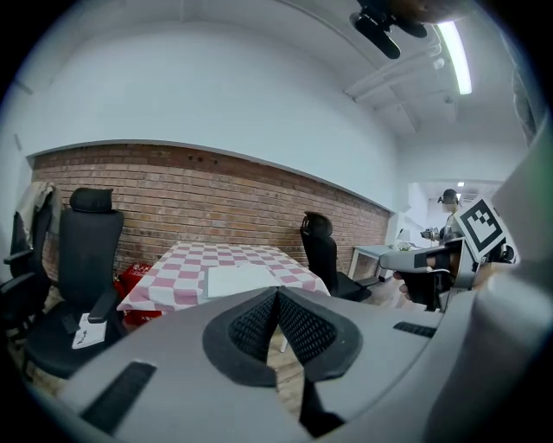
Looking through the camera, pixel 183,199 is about 82.4 centimetres away.
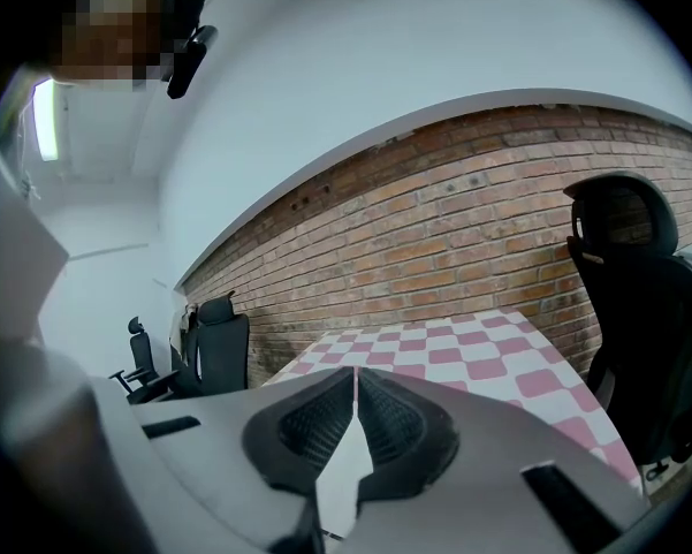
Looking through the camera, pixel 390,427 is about 6.6 centimetres away.
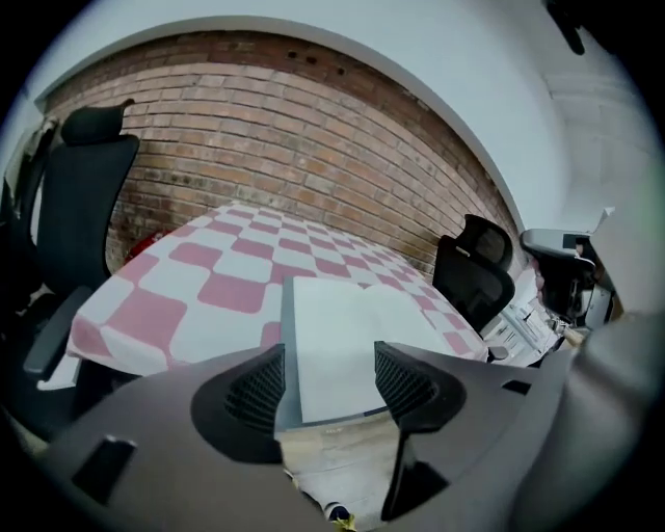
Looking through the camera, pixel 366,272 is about 40.7 centimetres away.
